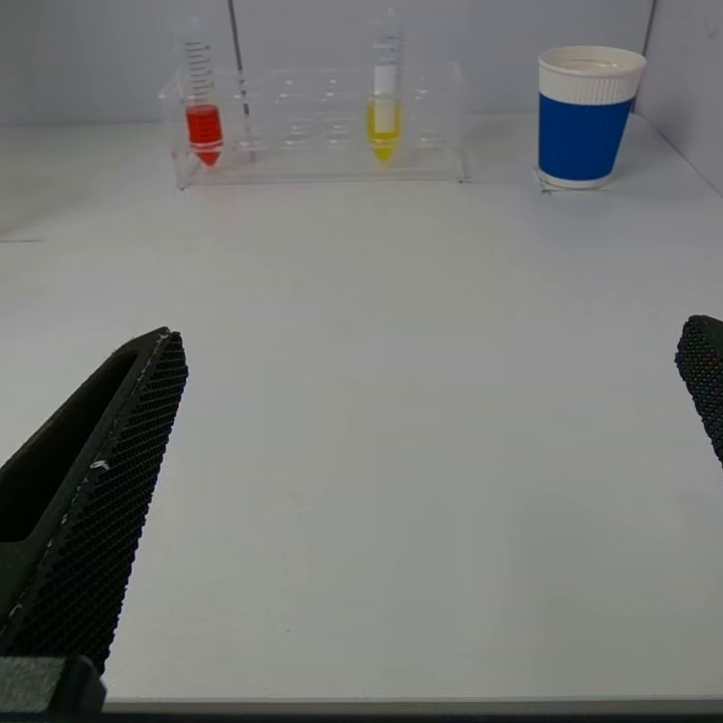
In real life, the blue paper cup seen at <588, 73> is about 109 millimeters long.
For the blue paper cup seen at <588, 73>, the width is 63 millimeters.
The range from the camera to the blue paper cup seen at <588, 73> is 453 millimeters.
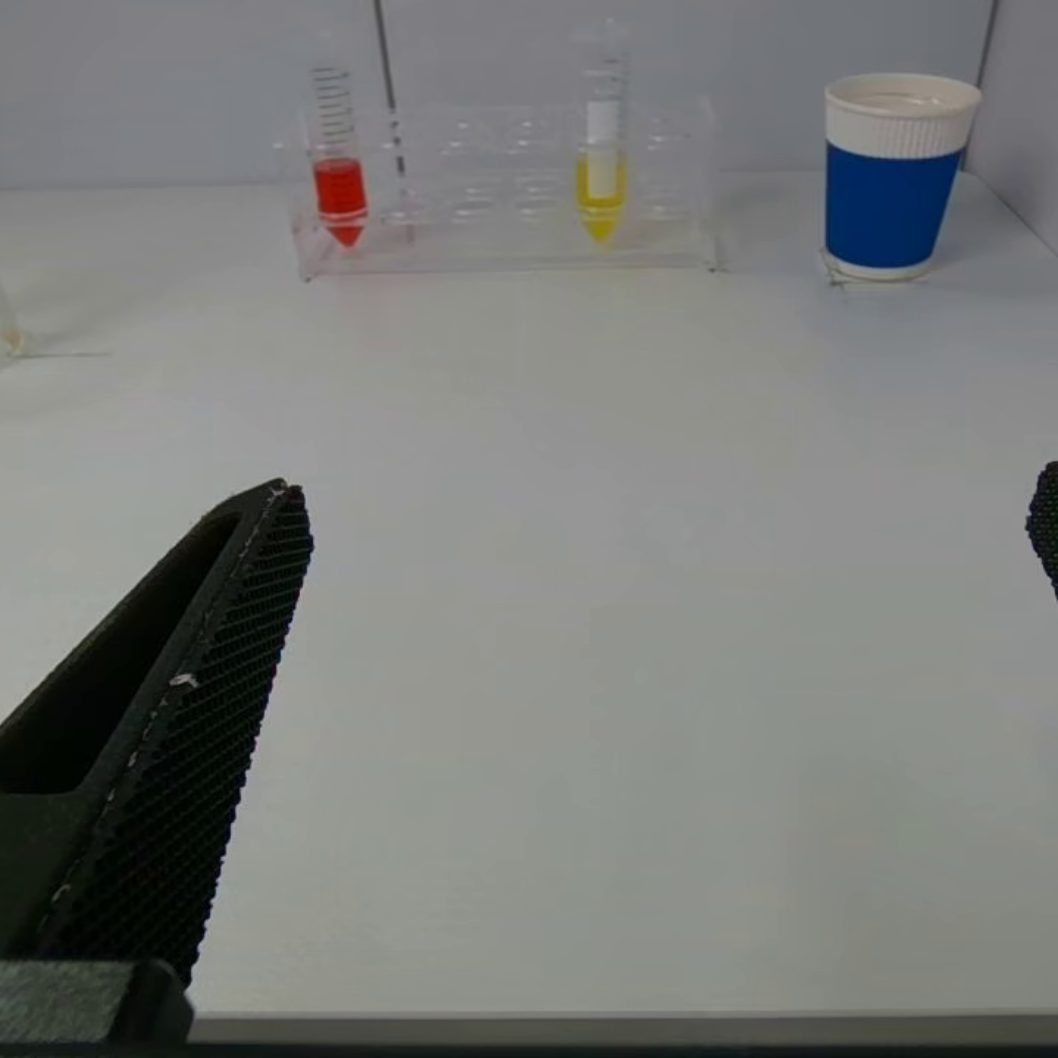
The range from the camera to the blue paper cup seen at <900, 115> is 457 millimeters.
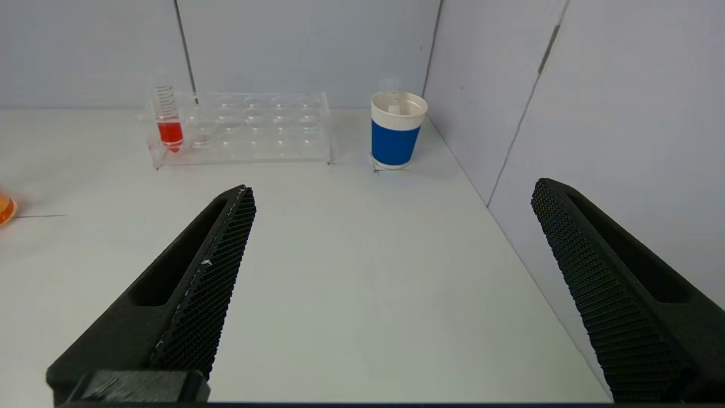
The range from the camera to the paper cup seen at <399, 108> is 492 millimeters.
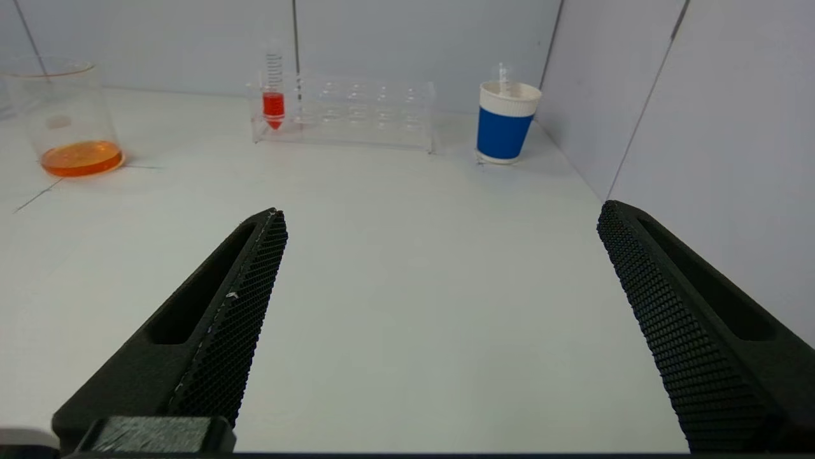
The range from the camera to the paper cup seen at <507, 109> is 496 millimeters.
